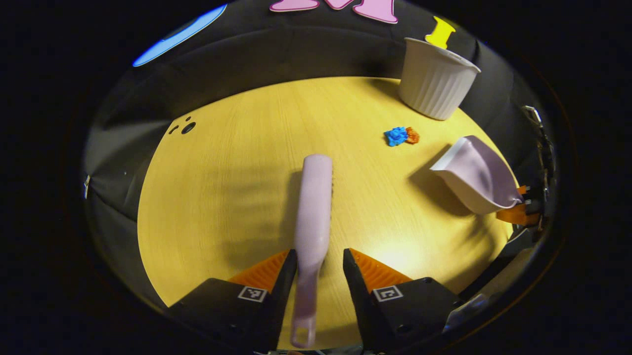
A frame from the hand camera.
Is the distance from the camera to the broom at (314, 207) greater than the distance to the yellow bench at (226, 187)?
Nope.

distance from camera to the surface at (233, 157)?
24 cm.

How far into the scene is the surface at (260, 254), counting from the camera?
16 cm.

